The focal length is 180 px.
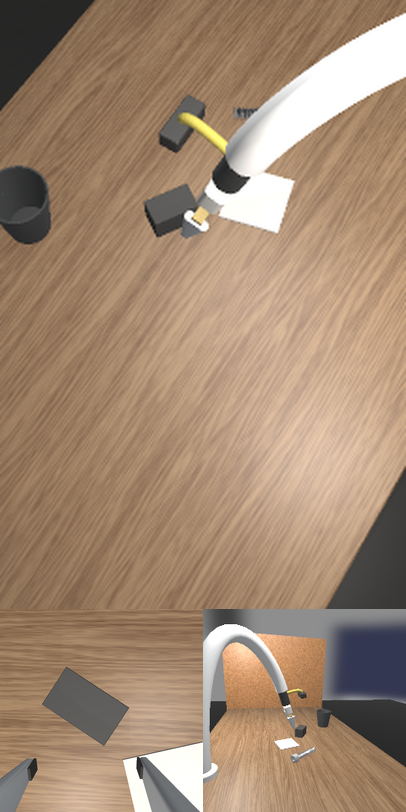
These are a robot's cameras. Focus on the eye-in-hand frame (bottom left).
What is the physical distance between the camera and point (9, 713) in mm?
214

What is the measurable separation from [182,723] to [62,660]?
155 millimetres

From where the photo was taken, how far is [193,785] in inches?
7.67

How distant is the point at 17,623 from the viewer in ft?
0.707

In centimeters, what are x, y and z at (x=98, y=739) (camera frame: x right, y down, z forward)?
(-0.2, 2.6, 16.1)

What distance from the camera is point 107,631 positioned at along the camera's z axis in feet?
0.683

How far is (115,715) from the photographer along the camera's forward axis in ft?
0.527

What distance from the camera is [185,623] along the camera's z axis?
203mm

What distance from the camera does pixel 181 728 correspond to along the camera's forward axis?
200 millimetres

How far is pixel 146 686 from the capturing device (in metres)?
0.204

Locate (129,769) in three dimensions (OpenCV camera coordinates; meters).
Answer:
(0.031, 0.065, 0.200)

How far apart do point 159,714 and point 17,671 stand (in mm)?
171

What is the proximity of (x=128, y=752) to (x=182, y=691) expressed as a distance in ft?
0.298

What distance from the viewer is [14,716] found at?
21.3 centimetres

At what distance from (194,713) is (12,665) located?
0.215 meters

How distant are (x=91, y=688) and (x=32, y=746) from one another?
0.106 m

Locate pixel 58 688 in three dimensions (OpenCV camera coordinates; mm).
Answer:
(-39, -20, 164)
